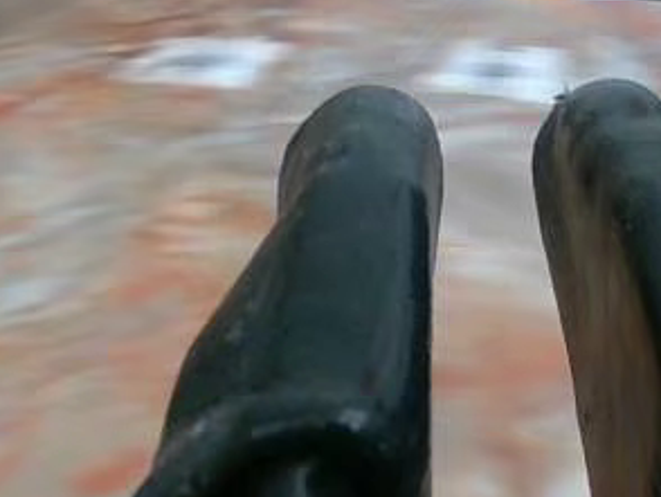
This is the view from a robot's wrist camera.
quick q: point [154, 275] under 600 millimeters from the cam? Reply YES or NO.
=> YES
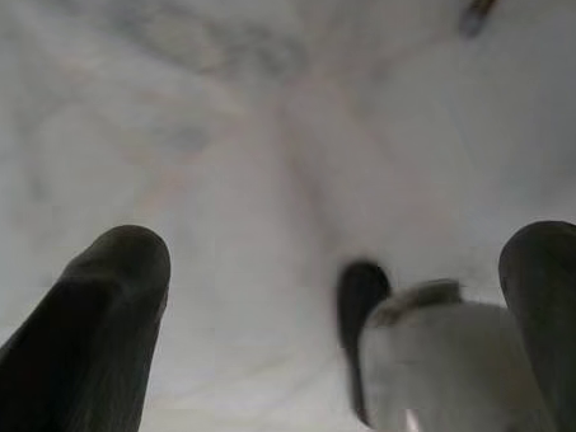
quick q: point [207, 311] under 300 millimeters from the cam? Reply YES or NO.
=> NO
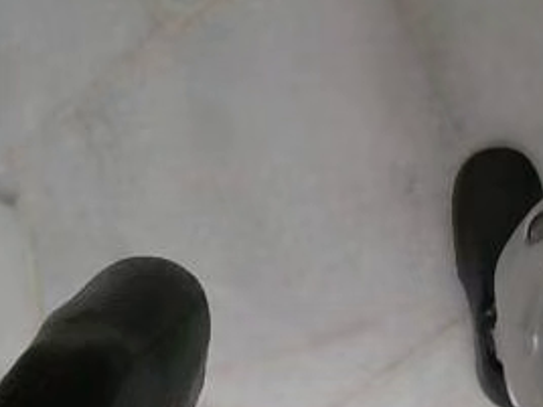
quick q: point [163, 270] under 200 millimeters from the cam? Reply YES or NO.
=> YES
